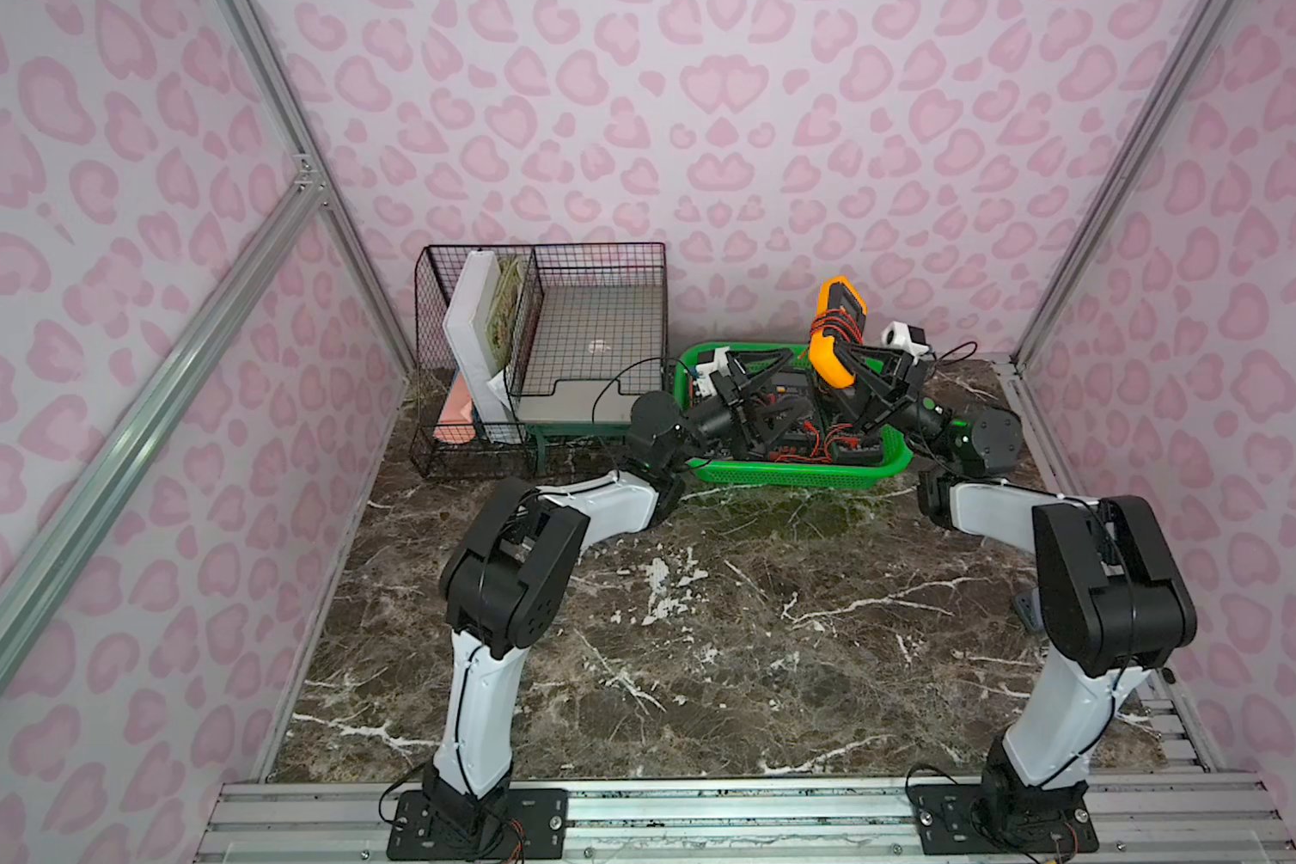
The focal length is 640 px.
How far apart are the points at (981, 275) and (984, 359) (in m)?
0.186
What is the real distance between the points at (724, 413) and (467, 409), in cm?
48.8
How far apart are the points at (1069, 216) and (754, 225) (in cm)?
50.8
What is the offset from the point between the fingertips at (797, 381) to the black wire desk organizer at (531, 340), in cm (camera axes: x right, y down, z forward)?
-39.4, -8.0, 23.2
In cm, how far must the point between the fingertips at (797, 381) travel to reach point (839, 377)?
7.4
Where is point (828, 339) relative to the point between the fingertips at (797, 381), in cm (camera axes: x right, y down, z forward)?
2.5, -4.5, -7.0
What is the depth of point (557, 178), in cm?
98.8
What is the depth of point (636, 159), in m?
0.971
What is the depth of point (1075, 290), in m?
1.109
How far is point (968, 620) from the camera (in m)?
0.909
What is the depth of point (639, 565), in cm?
96.6
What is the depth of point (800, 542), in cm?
98.8
